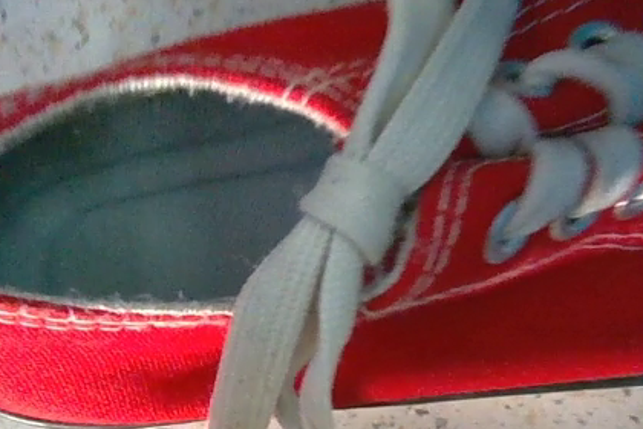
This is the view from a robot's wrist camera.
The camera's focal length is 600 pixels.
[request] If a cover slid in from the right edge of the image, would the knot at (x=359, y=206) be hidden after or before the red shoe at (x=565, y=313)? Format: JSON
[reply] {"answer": "after"}
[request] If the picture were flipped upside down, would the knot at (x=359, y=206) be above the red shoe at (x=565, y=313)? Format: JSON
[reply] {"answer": "no"}
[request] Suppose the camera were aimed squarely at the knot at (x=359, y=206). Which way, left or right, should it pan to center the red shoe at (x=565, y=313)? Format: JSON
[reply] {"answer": "right"}
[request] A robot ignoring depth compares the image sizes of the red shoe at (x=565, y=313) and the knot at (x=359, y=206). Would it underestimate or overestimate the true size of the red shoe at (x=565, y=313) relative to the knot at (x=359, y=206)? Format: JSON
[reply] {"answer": "underestimate"}
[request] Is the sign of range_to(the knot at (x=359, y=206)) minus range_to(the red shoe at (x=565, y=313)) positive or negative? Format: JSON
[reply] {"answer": "negative"}
